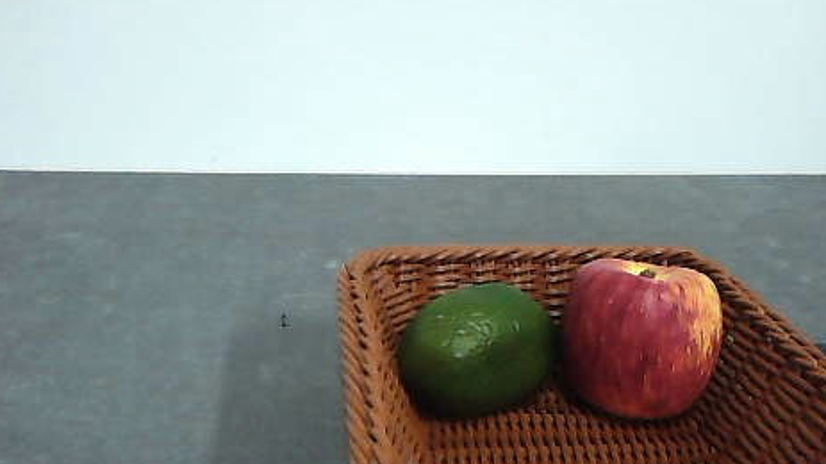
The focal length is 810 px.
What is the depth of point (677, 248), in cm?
42.8
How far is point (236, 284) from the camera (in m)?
0.520
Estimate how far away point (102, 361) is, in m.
0.428
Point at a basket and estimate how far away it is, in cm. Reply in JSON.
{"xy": [776, 411], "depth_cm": 33.9}
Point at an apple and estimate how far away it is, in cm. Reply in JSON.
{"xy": [643, 325], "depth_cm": 34.3}
